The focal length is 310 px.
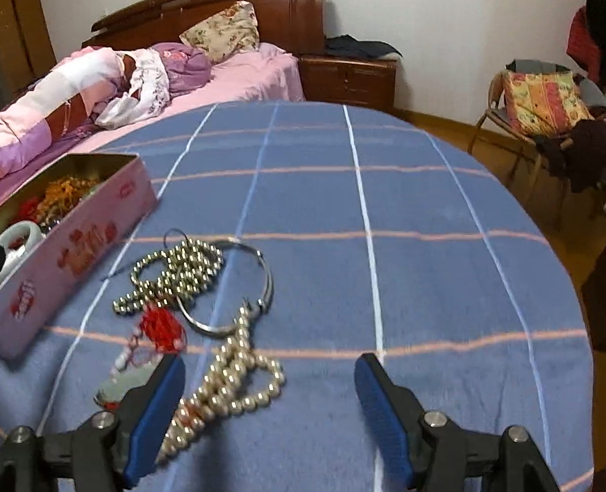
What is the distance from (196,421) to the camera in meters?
0.116

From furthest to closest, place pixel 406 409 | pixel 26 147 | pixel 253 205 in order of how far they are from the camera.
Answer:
pixel 26 147 > pixel 253 205 > pixel 406 409

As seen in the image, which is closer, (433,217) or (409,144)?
(433,217)

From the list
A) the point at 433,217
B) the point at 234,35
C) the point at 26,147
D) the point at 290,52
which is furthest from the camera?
the point at 290,52

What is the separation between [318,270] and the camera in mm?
191

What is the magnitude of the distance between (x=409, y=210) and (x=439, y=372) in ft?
0.430

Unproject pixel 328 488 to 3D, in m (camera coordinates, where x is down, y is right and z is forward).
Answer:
(0.099, 0.014, 0.098)

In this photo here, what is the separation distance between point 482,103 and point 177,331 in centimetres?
225.8

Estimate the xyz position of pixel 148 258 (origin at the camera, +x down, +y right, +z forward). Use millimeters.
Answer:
(7, -110, 200)

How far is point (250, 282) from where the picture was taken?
186 mm

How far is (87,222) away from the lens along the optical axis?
0.189 metres

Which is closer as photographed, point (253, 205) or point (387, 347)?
point (387, 347)

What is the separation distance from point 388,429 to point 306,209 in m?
0.181

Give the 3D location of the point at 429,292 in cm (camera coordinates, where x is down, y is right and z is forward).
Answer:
(2.6, 7.6, 17.2)

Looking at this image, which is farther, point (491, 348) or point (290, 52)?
point (290, 52)

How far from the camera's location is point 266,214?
9.22 inches

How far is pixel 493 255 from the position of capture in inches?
7.42

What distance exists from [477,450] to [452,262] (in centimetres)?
14.2

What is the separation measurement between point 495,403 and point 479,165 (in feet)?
0.799

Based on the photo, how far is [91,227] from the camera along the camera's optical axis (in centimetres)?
19.3

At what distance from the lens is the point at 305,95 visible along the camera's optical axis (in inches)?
63.95

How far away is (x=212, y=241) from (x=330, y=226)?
8.4 centimetres

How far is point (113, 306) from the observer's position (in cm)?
17.0
